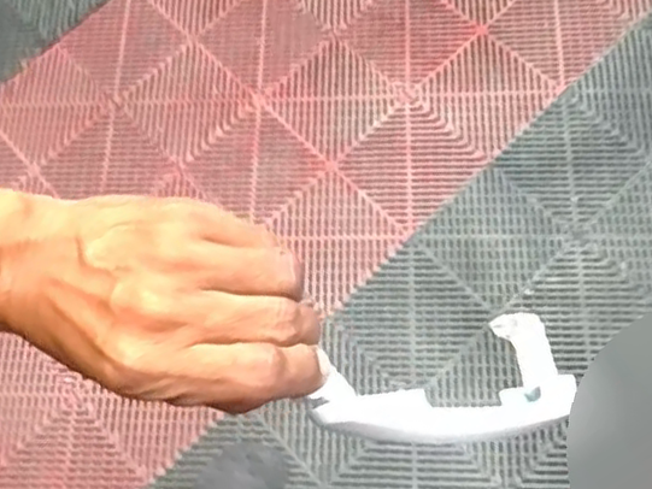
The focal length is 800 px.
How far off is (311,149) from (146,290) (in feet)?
3.95

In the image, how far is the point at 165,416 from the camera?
1.29 metres

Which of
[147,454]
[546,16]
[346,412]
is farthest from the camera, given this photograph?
[546,16]

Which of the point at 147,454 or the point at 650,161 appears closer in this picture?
the point at 147,454

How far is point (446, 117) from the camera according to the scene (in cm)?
149.0

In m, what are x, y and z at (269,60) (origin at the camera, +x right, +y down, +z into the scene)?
(-0.109, -0.354, 1.542)

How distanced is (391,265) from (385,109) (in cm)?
30.8

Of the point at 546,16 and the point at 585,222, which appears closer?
the point at 585,222

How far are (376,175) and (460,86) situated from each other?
0.801 feet

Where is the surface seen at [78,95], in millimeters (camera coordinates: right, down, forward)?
(-483, -291, 1557)

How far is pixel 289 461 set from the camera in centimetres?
127.3

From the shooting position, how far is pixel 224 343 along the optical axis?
297mm

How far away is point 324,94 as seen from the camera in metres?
1.51

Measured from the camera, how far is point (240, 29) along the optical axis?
157.6cm

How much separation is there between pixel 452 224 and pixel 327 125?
300 mm

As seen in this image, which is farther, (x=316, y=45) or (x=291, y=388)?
(x=316, y=45)

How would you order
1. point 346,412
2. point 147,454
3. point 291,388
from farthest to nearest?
point 147,454
point 346,412
point 291,388

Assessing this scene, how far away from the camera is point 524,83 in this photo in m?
1.50

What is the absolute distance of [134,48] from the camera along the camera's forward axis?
1.58 m

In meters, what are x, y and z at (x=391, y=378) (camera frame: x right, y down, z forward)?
(0.107, 0.222, 1.329)

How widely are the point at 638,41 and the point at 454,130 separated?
396mm

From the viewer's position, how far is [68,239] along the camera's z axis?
31.6 centimetres

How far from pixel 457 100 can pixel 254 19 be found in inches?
16.84
